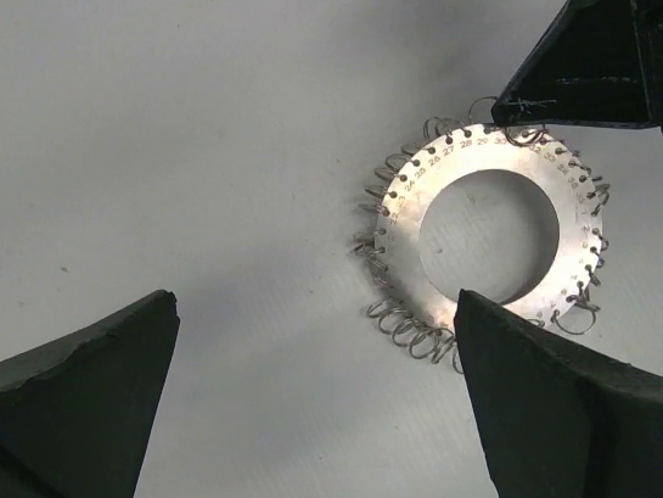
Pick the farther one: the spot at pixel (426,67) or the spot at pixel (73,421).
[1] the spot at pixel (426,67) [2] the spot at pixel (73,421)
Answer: [1] the spot at pixel (426,67)
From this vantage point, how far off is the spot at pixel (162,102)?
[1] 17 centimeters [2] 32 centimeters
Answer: [2] 32 centimeters
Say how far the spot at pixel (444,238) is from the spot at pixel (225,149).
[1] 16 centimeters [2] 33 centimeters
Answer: [1] 16 centimeters
